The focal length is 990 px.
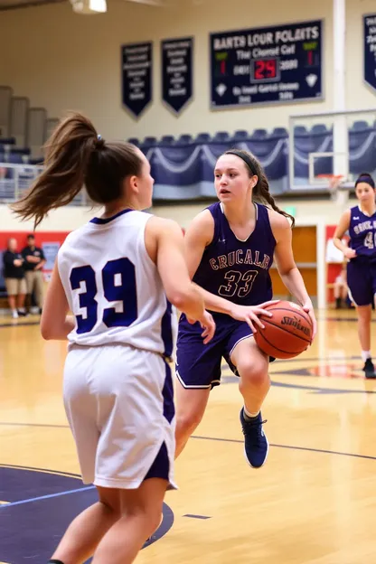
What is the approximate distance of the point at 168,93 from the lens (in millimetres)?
23891

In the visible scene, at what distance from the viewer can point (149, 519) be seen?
2826 millimetres

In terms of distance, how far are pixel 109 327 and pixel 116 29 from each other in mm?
22757

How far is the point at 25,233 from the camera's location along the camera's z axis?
20.2 metres

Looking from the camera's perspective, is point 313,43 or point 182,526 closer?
point 182,526

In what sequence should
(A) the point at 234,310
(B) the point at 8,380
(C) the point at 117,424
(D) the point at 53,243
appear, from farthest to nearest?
(D) the point at 53,243 → (B) the point at 8,380 → (A) the point at 234,310 → (C) the point at 117,424

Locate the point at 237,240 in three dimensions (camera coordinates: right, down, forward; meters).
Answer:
(0.23, -0.19, 4.59)

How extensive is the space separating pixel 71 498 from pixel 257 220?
1.62 m

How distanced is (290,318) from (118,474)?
1.73 m

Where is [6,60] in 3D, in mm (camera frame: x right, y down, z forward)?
(-4859, -5949, 26516)

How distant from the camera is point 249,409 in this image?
4.68 metres

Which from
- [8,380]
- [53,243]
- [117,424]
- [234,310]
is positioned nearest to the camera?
[117,424]

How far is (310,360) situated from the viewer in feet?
37.0

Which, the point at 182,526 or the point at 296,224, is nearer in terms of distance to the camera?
the point at 182,526

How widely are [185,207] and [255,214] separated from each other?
58.9 ft

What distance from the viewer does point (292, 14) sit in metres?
22.1

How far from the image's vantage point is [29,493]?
4953 mm

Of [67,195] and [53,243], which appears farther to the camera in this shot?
[53,243]

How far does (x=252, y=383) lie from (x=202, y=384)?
266 millimetres

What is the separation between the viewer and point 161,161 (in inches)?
854

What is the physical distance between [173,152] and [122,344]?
1903cm

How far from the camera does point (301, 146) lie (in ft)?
62.3

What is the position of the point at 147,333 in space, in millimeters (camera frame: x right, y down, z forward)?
(-118, 149, 2891)
